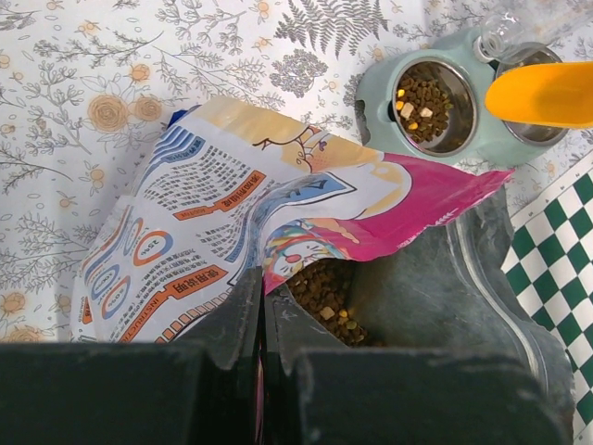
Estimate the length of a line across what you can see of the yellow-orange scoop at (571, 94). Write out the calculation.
True size: about 6.1 cm
Edges: (570, 63), (573, 127)
Apparent size = sqrt((573 - 570)^2 + (127 - 63)^2) = 64 px
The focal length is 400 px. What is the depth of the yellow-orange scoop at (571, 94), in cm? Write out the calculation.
Distance from the camera = focal length * true size / apparent size = 400 * 6.1 / 64 = 38.1 cm
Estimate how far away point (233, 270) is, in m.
0.16
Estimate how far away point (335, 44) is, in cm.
49.0
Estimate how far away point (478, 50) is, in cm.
47.6
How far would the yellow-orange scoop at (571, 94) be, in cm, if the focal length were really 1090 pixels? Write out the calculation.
Distance from the camera = focal length * true size / apparent size = 1090 * 6.1 / 64 = 103.9 cm
